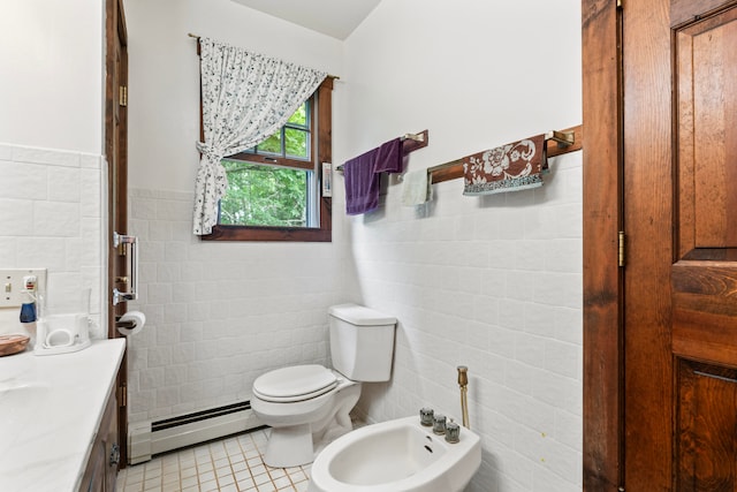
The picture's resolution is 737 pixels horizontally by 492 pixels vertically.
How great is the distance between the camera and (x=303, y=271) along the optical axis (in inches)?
96.7

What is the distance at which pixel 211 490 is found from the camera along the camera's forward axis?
172 centimetres

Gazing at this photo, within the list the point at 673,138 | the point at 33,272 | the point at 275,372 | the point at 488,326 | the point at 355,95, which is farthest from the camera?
the point at 355,95

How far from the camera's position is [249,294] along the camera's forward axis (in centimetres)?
229

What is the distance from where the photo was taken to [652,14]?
3.40ft

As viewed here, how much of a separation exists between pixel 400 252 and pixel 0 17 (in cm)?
181

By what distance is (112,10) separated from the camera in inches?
53.6

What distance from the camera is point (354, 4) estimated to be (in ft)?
7.41

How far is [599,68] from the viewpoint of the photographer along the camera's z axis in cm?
113

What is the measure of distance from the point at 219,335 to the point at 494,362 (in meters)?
1.61

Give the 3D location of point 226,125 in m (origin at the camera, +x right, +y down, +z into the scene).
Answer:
(-0.87, -0.74, 2.19)

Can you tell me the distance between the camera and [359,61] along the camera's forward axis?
245 cm

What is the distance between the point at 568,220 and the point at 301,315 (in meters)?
1.77

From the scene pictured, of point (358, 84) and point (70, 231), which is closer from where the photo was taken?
point (70, 231)

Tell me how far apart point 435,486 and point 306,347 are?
4.68ft

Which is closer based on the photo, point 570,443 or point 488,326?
point 570,443

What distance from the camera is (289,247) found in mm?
2418

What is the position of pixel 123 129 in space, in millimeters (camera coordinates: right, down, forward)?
(-1304, -620, 1907)

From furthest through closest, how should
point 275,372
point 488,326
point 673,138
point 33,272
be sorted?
1. point 275,372
2. point 488,326
3. point 33,272
4. point 673,138

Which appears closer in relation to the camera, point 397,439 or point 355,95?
point 397,439

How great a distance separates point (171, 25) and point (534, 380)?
8.56ft

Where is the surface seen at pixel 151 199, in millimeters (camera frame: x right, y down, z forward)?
(-1224, -260, 2018)

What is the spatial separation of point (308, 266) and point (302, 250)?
4.7 inches
